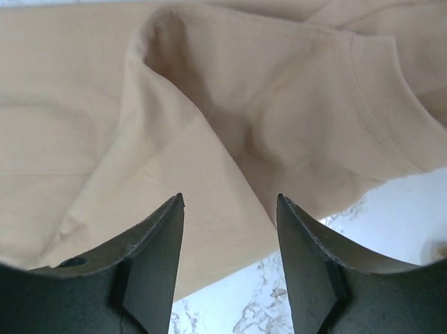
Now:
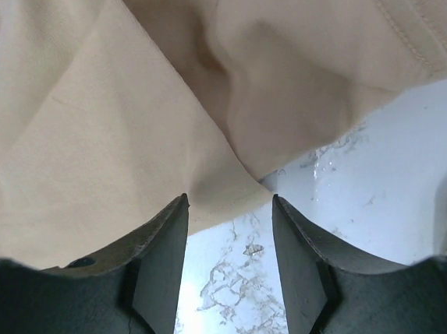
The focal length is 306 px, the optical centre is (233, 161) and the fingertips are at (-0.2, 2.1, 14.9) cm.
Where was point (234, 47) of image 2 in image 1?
[273, 147]
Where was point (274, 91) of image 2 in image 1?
[299, 176]
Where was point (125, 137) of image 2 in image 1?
[189, 201]
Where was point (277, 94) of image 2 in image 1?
[301, 178]
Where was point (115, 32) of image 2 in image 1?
[196, 133]
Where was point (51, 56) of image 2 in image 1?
[150, 146]
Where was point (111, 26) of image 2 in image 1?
[194, 130]
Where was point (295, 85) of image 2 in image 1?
[314, 173]
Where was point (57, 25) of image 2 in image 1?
[160, 129]
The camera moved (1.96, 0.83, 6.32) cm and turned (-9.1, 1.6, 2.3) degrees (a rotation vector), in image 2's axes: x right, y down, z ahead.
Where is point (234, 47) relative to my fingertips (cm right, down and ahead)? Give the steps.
Same point in image 1: (273, 147)
Lens distortion: small
Corrected for the turn = (273, 147) rotated by (9.1, -1.6, -2.3) degrees = (263, 96)
Parallax in y = 96 − 47 = 49 px
Pixels from centre = 96 − 161 = -65 px
Depth = (focal length × move down − pixels from centre × move ahead) ÷ parallax = (306 × 0.83 − (-65) × 6.32) ÷ 49 = (253.98 − (-410.8)) ÷ 49 = 664.78 ÷ 49 = 13.6 cm
Right of the camera = (x − centre x) × depth ÷ focal length = (234 − 233) × 13.6 ÷ 306 = 0.0 cm
Down from the camera = (y − centre y) × depth ÷ focal length = (47 − 161) × 13.6 ÷ 306 = -5.1 cm
From the fingertips = (right, down, depth) − fingertips = (0.0, -5.1, 13.6) − (-0.2, 2.1, 14.9) = (0.2, -7.2, -1.3) cm
Between the fingers? no
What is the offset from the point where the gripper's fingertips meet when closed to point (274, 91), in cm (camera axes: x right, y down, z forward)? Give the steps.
Same point in image 1: (299, 176)
Lens distortion: small
Corrected for the turn = (299, 176) rotated by (9.1, -1.6, -2.3) degrees = (290, 125)
Parallax in y = 125 − 91 = 34 px
Pixels from centre = 125 − 161 = -36 px
Depth = (focal length × move down − pixels from centre × move ahead) ÷ parallax = (306 × 0.83 − (-36) × 6.32) ÷ 34 = (253.98 − (-227.52)) ÷ 34 = 481.5 ÷ 34 = 14.2 cm
Right of the camera = (x − centre x) × depth ÷ focal length = (274 − 233) × 14.2 ÷ 306 = 1.9 cm
Down from the camera = (y − centre y) × depth ÷ focal length = (91 − 161) × 14.2 ÷ 306 = -3.2 cm
From the fingertips = (right, down, depth) − fingertips = (1.9, -3.2, 14.2) − (-0.2, 2.1, 14.9) = (2.1, -5.3, -0.7) cm
Between the fingers? no
